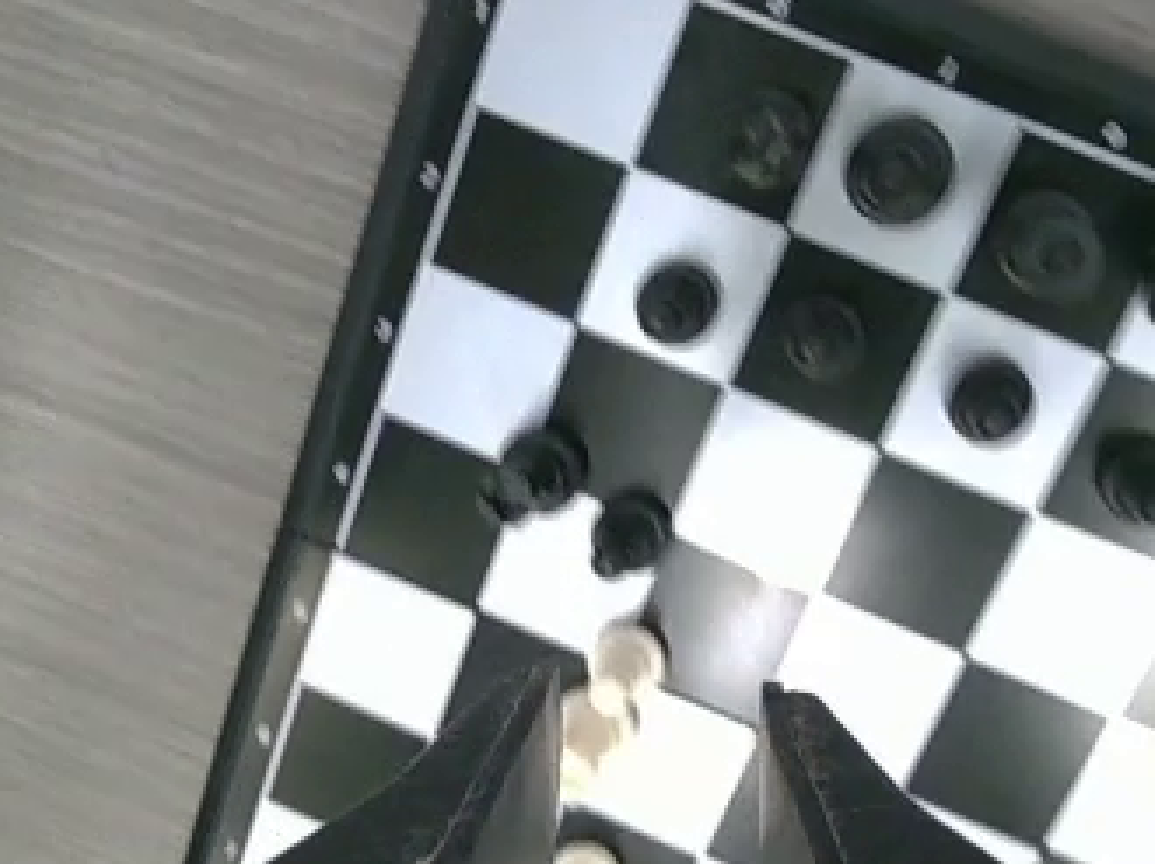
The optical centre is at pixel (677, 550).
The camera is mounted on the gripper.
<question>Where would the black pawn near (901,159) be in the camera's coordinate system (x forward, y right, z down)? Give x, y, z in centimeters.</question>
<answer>(23.6, 3.9, -6.8)</answer>
